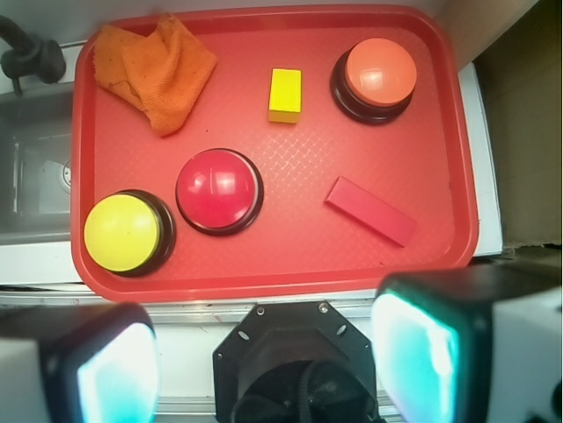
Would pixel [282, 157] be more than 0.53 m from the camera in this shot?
No.

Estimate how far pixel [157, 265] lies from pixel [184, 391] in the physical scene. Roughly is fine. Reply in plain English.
0.14 m

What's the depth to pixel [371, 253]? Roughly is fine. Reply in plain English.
Looks like 0.31 m.

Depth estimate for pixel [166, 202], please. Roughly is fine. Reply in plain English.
It's about 0.31 m away.

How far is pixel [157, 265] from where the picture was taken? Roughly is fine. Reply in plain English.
Close to 0.30 m.

